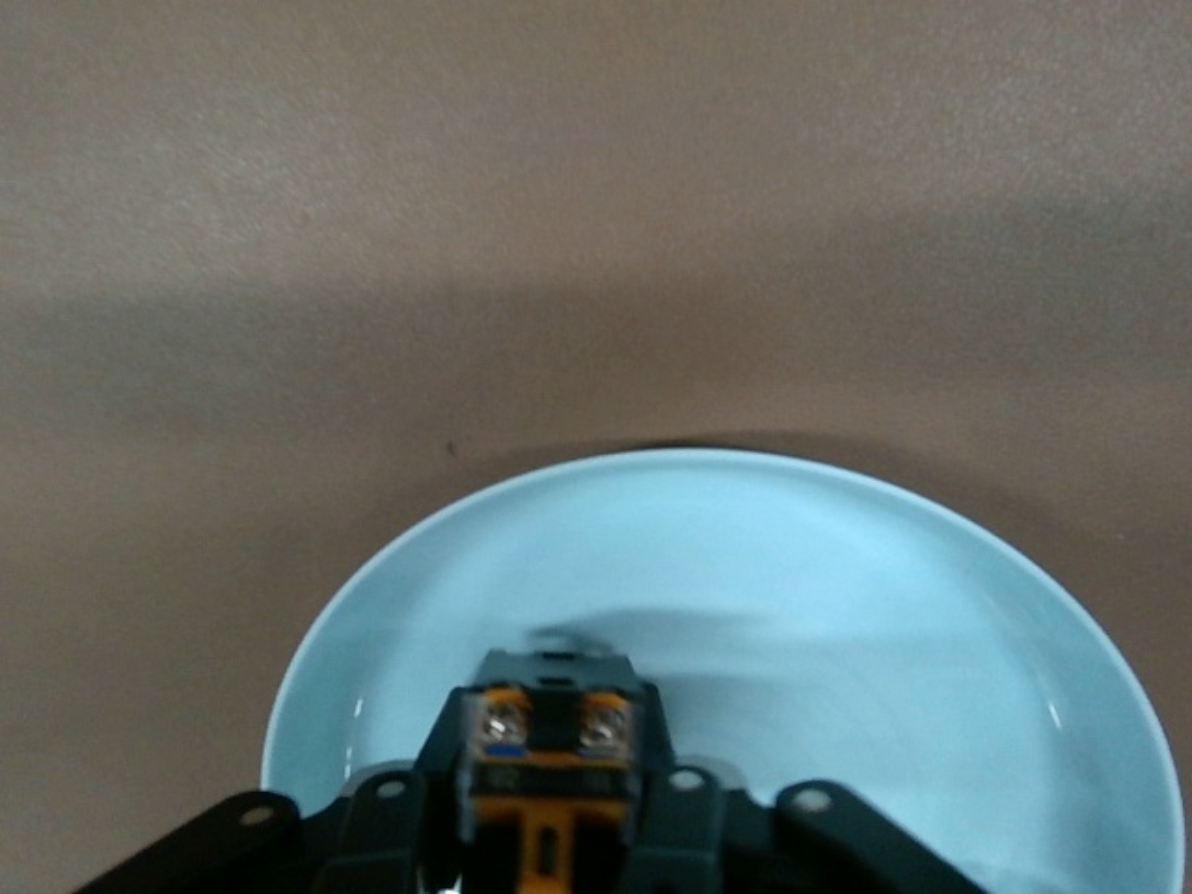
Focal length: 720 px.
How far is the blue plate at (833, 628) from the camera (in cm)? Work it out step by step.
Actual size ≈ 15.1 cm
Edge pixels: (329, 608), (1148, 705)
Size in the image = √((1148 - 329)² + (705 - 608)²) = 825 px
Depth = focal length × actual size / size in the image = 720 × 15.1 / 825 = 13.2 cm
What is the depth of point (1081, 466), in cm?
13.5
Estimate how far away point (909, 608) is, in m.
0.142
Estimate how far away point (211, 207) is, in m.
0.141
